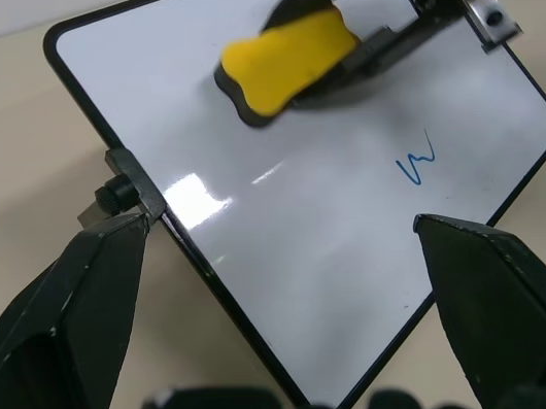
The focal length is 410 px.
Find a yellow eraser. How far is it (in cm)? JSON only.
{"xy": [263, 71], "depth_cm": 17.9}
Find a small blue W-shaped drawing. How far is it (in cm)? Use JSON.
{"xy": [413, 159], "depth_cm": 22.3}
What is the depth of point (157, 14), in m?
0.19
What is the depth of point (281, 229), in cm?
18.0
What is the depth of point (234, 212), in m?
0.17
